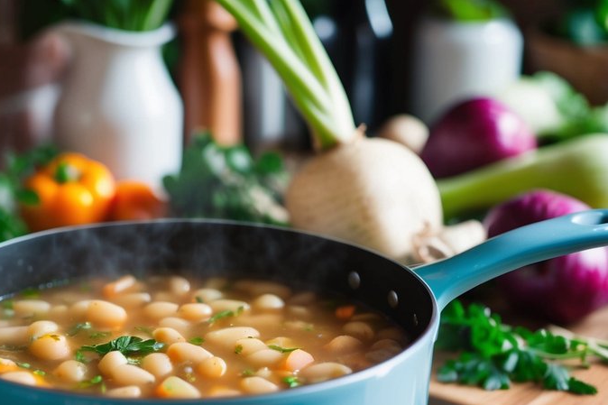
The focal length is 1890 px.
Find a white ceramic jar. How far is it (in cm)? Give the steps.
Position in the image: (121, 102)
Opposite edges: (90, 23), (156, 188)
Apparent size = √((156 − 90)² + (188 − 23)²) = 178 px
Physical size ≈ 13.1 cm
Distance from the camera = focal length × physical size / apparent size = 1890 × 13.1 / 178 = 139.1 cm
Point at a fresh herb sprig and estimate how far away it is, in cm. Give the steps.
Position in the image: (511, 354)
Opposite edges: (437, 338), (606, 360)
Apparent size = √((606 − 437)² + (360 − 338)²) = 170 px
Physical size ≈ 10.2 cm
Distance from the camera = focal length × physical size / apparent size = 1890 × 10.2 / 170 = 113.4 cm
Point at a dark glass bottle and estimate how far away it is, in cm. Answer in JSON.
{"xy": [365, 16], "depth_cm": 154.5}
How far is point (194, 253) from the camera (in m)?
1.081
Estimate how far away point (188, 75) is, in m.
1.462
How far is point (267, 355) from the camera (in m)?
0.985
